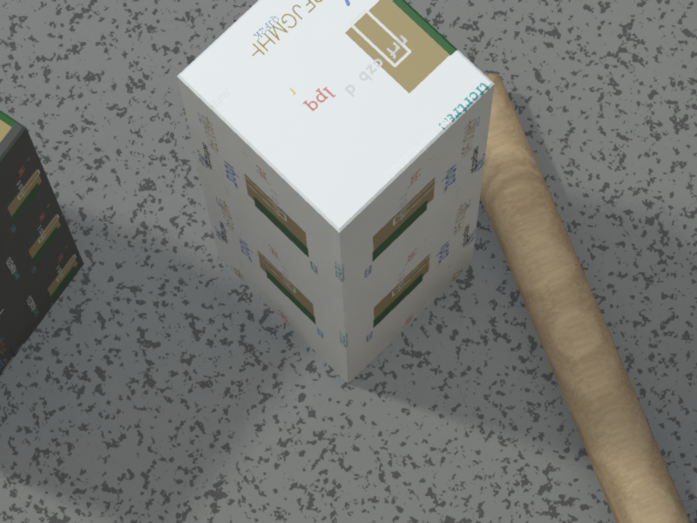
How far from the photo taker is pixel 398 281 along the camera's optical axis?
87.7 cm

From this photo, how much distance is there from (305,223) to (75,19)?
0.24 metres

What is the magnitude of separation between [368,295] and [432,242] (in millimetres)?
34

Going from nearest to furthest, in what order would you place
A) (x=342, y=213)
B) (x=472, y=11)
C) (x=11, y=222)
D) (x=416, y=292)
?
(x=342, y=213) < (x=11, y=222) < (x=416, y=292) < (x=472, y=11)

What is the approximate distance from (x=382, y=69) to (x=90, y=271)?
0.762 feet

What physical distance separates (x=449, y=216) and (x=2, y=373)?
19.4 centimetres

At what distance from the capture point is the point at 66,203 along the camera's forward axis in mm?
969

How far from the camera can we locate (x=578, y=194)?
0.97 meters

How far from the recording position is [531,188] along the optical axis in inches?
37.11

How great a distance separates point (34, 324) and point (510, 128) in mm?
192

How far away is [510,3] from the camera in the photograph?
0.99 m

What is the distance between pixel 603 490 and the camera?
0.92 metres

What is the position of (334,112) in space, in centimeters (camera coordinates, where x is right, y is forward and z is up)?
(-0.4, 76.2, 4.5)

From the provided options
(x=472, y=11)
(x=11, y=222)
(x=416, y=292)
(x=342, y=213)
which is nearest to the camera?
(x=342, y=213)

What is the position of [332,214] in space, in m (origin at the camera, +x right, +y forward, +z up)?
(-0.005, 0.753, 0.014)

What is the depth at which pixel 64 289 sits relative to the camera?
3.143 ft

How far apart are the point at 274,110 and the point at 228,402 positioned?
0.21 metres

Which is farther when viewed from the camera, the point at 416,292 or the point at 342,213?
the point at 416,292

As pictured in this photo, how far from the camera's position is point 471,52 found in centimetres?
98.3

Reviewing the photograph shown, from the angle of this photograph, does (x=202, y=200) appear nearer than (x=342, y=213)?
No

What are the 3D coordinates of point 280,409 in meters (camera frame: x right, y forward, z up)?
(-0.025, 0.946, -0.055)

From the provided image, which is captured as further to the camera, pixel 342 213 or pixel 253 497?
pixel 253 497

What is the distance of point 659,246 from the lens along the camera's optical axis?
3.154 feet
